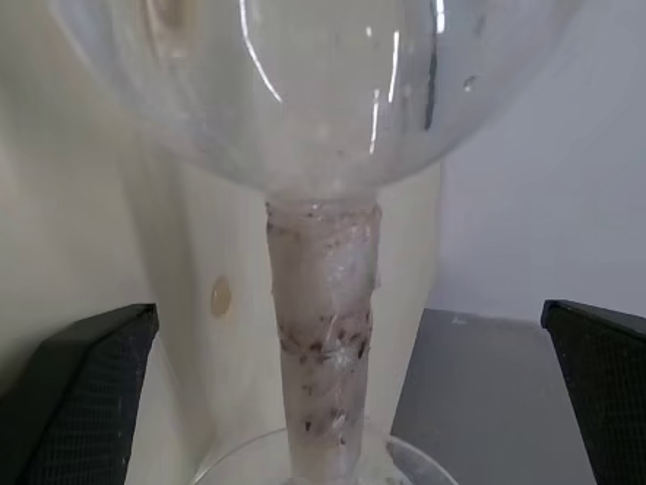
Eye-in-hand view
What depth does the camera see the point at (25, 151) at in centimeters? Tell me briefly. I'd estimate 7.9 centimeters.
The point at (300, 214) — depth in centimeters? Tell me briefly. Estimated at 8.6 centimeters.
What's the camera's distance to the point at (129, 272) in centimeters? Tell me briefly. Close to 10.2 centimeters.
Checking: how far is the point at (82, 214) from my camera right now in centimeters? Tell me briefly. The depth is 8.9 centimeters.
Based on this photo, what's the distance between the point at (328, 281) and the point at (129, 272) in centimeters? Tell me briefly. approx 3.8 centimeters
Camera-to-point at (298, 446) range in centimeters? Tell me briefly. Around 11.0 centimeters.
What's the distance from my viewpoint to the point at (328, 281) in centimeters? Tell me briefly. The point at (328, 281) sits about 9.0 centimeters away.
